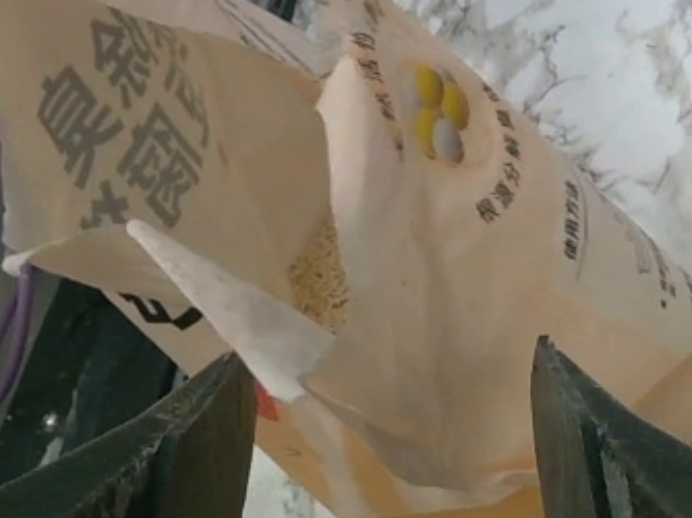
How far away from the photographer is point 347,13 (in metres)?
0.155

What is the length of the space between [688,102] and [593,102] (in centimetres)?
5.3

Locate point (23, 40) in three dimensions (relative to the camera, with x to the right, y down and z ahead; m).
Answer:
(-0.065, -0.044, 0.170)

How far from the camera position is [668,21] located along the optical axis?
0.430 m

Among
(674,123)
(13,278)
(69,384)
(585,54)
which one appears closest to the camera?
(674,123)

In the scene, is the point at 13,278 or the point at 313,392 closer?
the point at 313,392

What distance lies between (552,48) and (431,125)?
1.145 feet

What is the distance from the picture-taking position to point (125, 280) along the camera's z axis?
173 millimetres

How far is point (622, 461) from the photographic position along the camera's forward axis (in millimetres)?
89

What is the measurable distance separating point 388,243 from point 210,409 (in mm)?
38

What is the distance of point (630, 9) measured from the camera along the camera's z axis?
1.491ft

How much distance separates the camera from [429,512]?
20.4 centimetres

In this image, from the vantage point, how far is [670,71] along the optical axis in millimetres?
403

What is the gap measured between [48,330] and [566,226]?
46.1 cm

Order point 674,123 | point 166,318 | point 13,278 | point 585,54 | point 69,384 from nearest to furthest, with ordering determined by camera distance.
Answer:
1. point 166,318
2. point 674,123
3. point 585,54
4. point 69,384
5. point 13,278

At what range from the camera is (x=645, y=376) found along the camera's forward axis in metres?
0.187

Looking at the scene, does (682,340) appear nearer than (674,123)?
Yes

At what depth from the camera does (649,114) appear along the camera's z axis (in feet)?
1.286

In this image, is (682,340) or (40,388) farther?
(40,388)

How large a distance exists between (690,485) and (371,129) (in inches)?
2.88

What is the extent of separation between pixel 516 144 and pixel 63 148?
9.8 centimetres

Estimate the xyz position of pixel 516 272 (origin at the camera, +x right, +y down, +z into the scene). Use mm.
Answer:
(35, 3, 162)

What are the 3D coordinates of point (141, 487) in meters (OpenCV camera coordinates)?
(-0.022, 0.025, 0.091)
